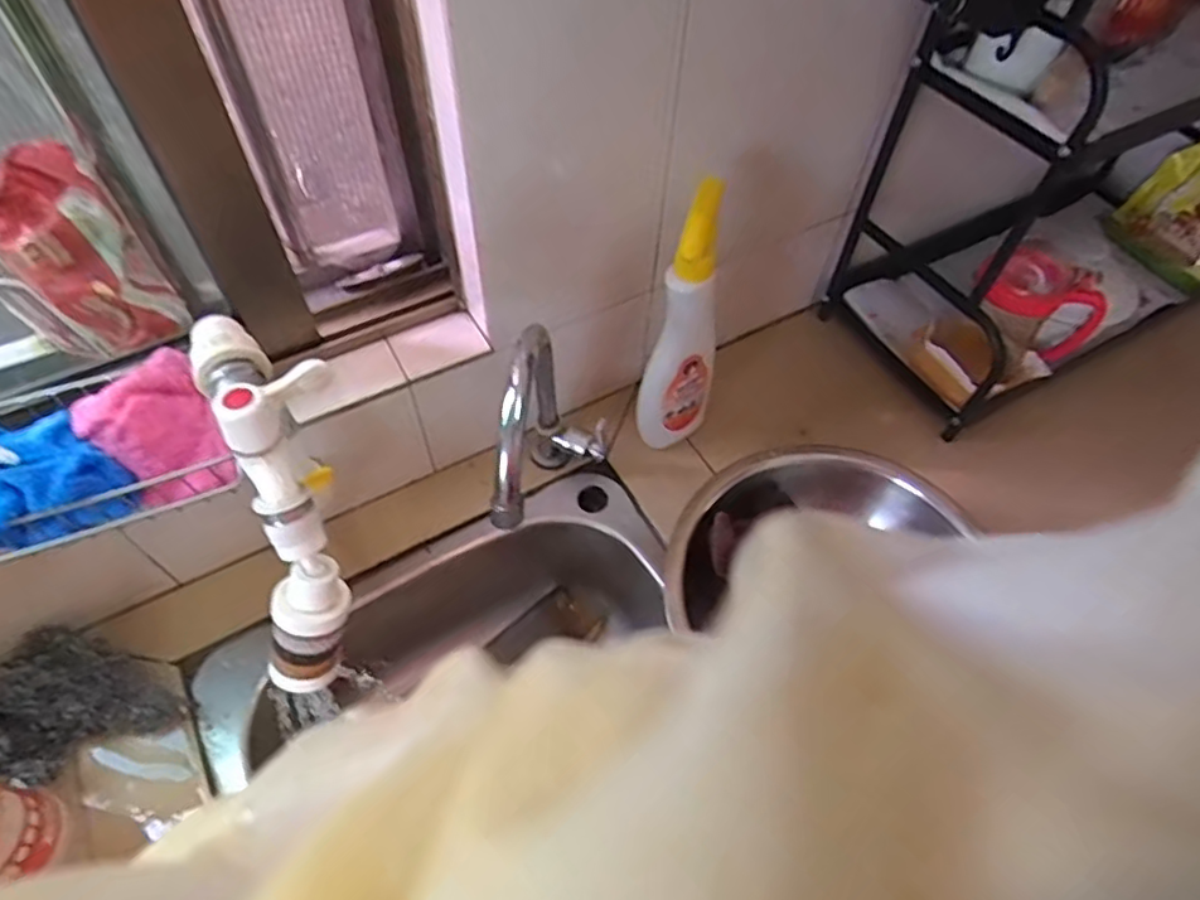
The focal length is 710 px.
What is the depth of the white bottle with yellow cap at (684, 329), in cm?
63.3
